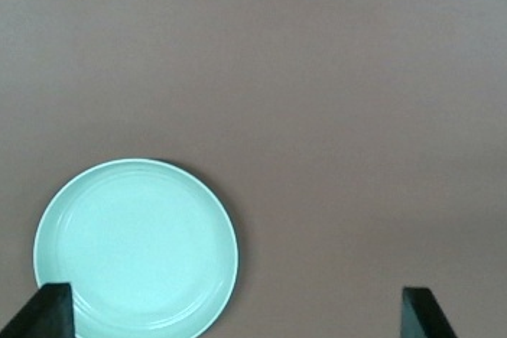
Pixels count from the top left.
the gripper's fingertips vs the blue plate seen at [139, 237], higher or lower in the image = lower
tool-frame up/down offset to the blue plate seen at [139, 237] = down by 12.9 cm
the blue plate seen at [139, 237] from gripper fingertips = 43.0 cm
